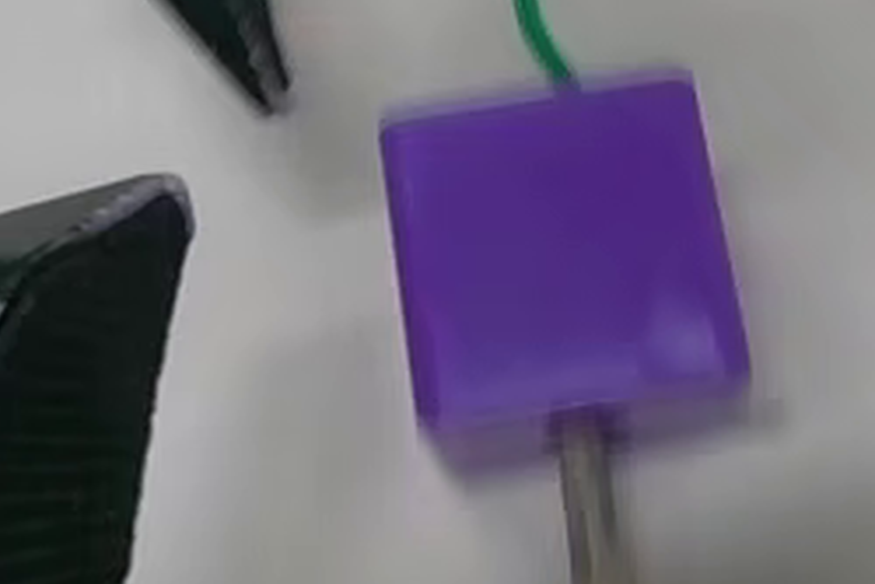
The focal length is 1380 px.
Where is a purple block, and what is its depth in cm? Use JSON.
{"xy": [561, 243], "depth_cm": 11.8}
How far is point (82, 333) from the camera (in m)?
0.079
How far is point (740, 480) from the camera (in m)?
0.134
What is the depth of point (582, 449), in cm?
13.4
